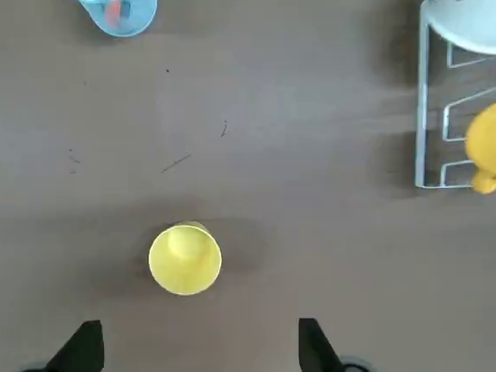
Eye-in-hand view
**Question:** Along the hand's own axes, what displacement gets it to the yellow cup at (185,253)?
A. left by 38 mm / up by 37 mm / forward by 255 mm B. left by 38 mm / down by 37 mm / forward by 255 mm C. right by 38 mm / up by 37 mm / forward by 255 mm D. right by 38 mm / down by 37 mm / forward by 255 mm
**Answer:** B

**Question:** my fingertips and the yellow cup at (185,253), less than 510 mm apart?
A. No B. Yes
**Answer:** B

